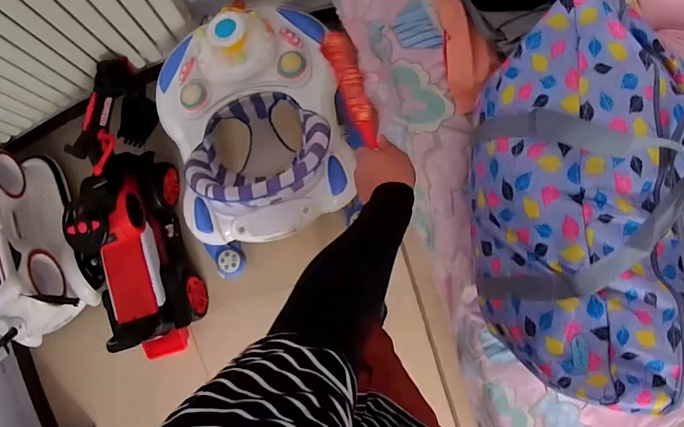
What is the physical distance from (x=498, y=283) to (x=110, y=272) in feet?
3.601

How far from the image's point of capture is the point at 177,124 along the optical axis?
1.004 metres

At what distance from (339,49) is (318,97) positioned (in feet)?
0.889

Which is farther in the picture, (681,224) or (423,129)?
(423,129)

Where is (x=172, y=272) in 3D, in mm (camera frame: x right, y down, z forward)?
(-520, 161, 1253)

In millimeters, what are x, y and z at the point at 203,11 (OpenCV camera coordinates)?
(-406, -569, 1098)

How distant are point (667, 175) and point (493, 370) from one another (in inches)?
18.18

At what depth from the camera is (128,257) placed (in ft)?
3.704

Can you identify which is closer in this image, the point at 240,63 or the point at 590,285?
the point at 590,285

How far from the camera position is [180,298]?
48.46 inches

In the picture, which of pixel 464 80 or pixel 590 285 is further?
pixel 464 80

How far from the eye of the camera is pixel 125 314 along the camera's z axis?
1156mm

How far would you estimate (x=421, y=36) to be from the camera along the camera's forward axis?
755mm

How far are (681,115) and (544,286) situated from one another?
0.290 m

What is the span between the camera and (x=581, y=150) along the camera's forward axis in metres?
0.438

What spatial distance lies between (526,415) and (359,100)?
2.077ft

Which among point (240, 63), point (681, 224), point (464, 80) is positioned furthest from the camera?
point (240, 63)

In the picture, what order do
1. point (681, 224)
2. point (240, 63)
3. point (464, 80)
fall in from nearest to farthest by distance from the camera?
point (681, 224) < point (464, 80) < point (240, 63)

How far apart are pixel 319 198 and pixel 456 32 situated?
474 mm

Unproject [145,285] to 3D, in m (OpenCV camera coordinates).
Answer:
(-0.555, 0.181, 1.126)

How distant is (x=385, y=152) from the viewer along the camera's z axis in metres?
0.629

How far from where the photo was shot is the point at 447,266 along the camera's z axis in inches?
30.12

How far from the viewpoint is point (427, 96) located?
2.414 feet
